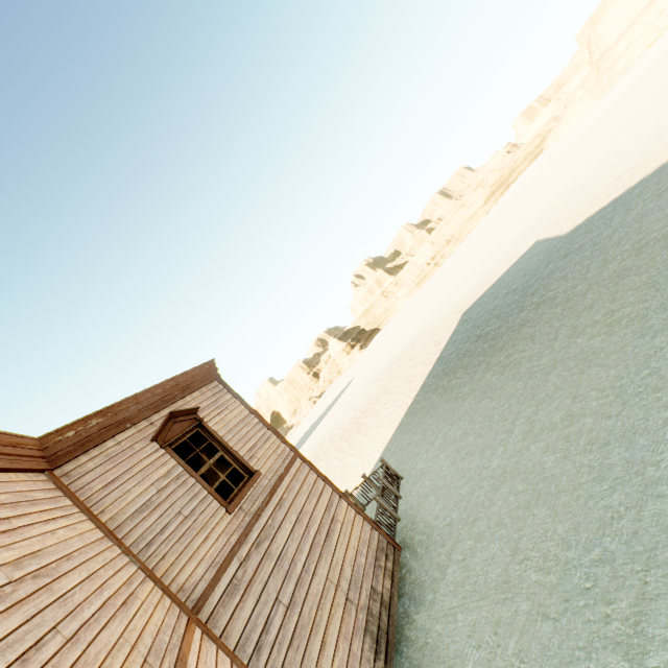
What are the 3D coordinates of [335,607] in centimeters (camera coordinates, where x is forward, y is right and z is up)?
(630, 3, -517)

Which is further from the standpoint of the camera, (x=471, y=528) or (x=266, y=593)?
(x=471, y=528)

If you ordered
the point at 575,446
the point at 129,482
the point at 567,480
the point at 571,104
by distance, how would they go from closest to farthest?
the point at 129,482
the point at 567,480
the point at 575,446
the point at 571,104

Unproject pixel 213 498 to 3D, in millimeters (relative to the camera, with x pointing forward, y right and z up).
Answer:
(6340, -2288, -3120)

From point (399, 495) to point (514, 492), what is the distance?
4588mm

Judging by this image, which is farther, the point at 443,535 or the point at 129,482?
the point at 443,535

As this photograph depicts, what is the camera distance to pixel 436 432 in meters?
12.4

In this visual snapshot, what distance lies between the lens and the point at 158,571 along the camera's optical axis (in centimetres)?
489

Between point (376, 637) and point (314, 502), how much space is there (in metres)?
2.70

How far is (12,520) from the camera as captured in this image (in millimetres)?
3330

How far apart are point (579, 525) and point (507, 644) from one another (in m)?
2.05

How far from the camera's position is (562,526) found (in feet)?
18.1

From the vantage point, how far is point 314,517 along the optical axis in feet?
25.1

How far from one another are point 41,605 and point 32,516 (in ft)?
4.44

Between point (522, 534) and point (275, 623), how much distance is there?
4.52 metres

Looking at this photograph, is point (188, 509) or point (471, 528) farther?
point (471, 528)

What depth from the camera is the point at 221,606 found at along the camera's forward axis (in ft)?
16.7

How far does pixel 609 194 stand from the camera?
54.7 feet

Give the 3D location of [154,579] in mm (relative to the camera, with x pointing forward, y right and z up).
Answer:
(4664, -2500, -3432)

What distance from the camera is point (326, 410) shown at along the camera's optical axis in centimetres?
5462

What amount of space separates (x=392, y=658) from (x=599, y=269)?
493 inches

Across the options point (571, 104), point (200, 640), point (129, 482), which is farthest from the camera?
point (571, 104)

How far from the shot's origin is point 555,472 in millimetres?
6445
